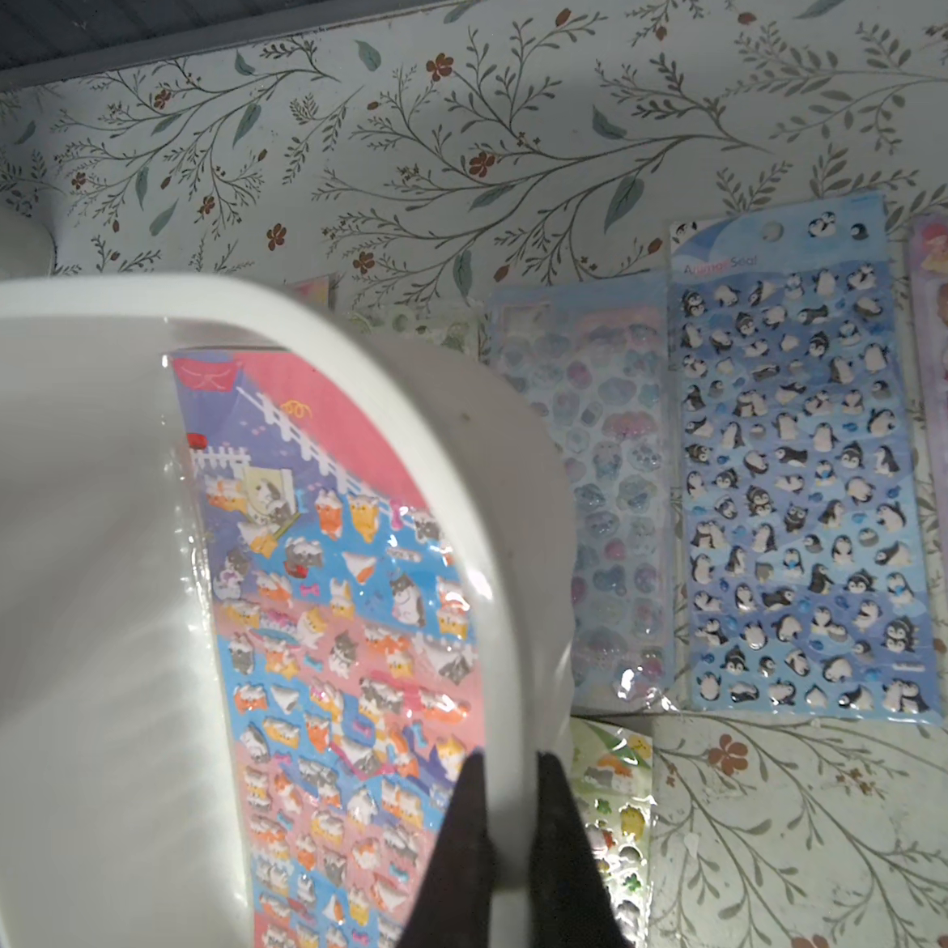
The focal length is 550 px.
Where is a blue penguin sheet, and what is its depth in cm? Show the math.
Location: (811, 622)
Edges: (762, 212), (817, 714)
Size in pixels = sqrt((817 - 762)^2 + (714 - 212)^2) = 505 px
Real size ≈ 21.8 cm
Depth = focal length * real size / size in pixels = 550 * 21.8 / 505 = 23.7 cm
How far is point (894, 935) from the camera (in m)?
0.213
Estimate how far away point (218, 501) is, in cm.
15.7
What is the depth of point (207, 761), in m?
0.177
